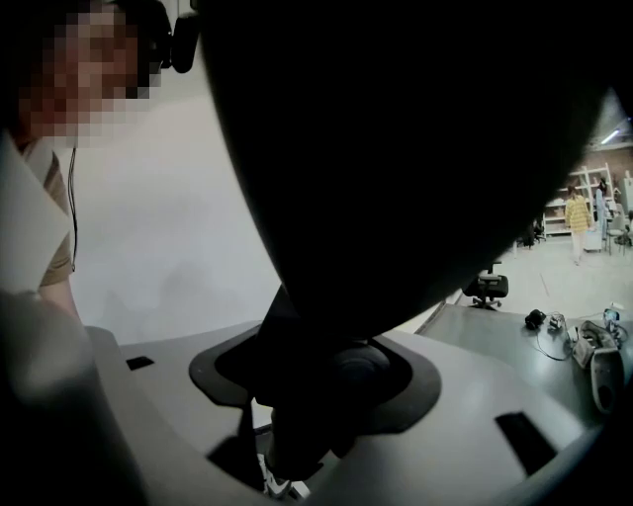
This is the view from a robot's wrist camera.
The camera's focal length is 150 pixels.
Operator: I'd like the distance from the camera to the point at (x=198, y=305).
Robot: 20.6 in
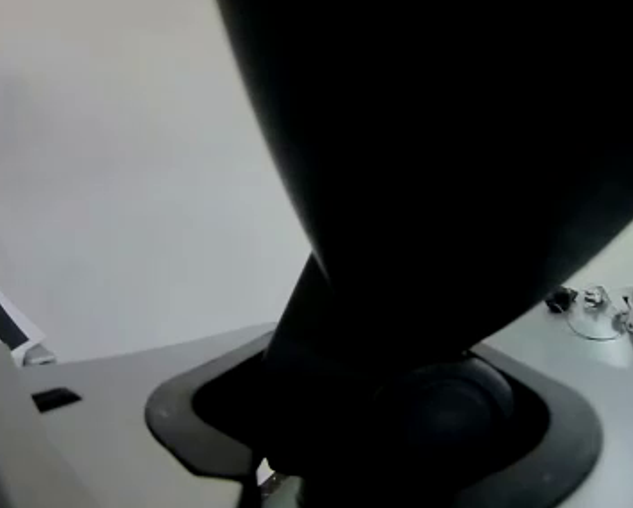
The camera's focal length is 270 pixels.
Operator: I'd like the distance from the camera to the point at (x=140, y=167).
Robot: 31.5 in
